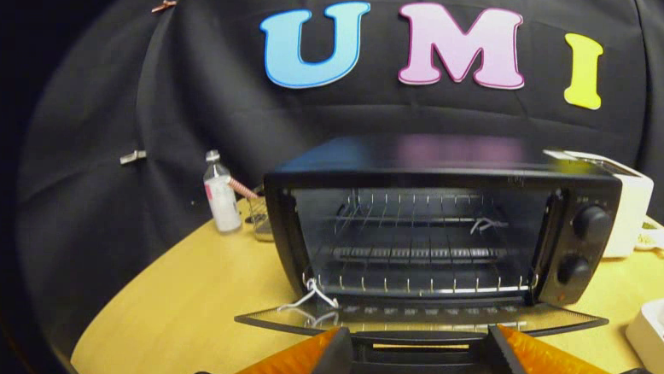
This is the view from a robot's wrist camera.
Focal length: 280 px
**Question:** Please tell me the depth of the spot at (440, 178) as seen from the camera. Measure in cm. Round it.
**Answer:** 20

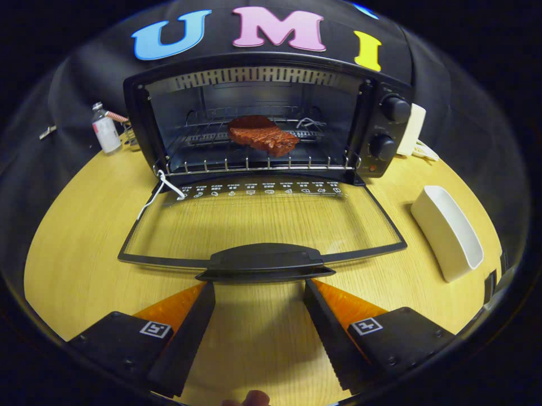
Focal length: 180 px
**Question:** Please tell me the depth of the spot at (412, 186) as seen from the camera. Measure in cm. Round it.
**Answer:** 28

